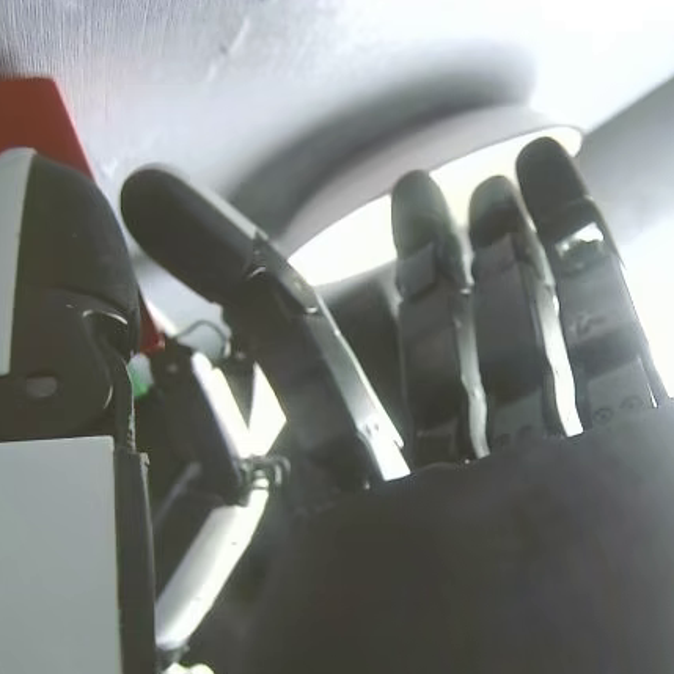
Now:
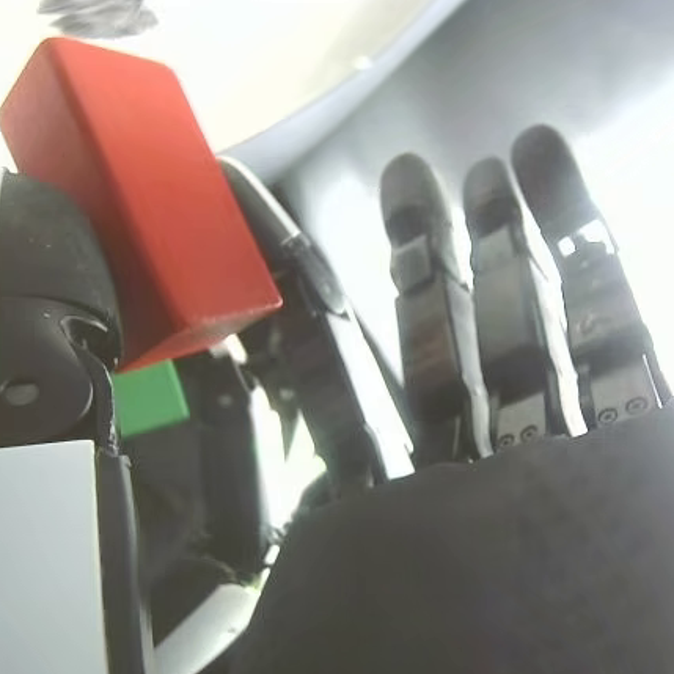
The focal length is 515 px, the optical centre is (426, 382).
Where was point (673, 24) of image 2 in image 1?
out of view
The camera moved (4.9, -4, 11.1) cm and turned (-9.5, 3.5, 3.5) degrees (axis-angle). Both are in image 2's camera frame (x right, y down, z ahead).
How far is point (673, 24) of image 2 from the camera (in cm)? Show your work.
Same point in image 1: out of view, so can't triangulate
Depth ≈ 31.5 cm
